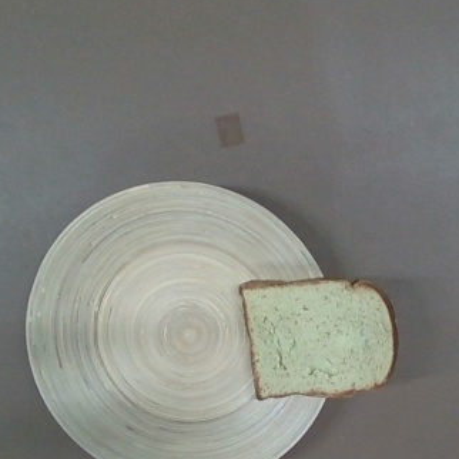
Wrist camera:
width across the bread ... 0.139 meters
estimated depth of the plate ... 0.561 meters
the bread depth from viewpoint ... 0.506 meters
